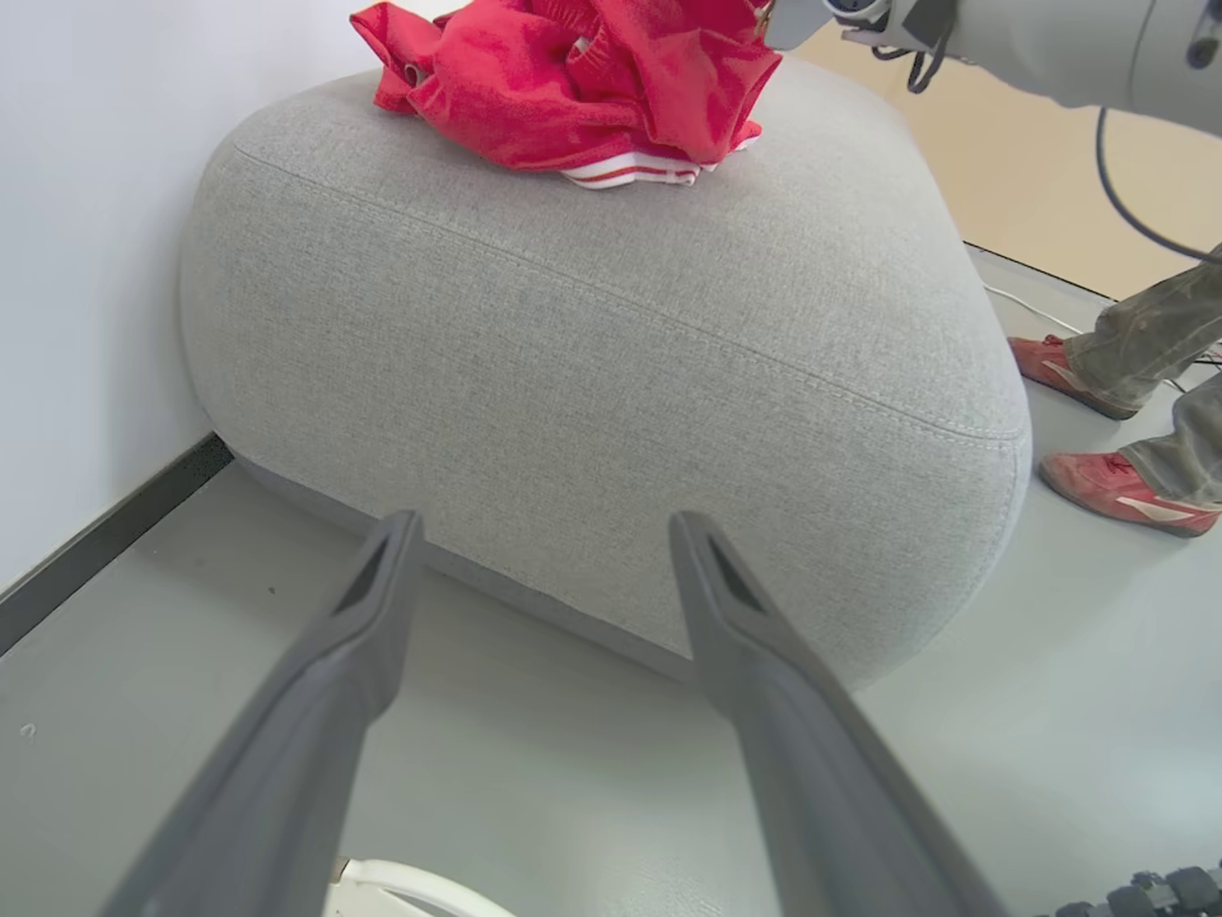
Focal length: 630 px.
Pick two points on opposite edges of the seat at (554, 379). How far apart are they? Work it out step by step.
True span ≈ 52.8 cm
Endpoints: (195, 390), (1014, 367)
Apparent span = sqrt((1014 - 195)^2 + (390 - 367)^2) = 819 px
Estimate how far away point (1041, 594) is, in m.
0.758
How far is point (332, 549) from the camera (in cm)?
55.3
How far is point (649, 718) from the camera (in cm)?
51.4
